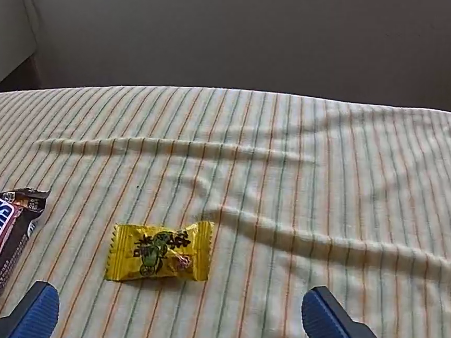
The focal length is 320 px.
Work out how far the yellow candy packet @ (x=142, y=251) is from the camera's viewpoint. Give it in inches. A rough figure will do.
Approximately 6in.
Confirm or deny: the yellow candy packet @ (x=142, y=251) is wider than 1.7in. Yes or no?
No
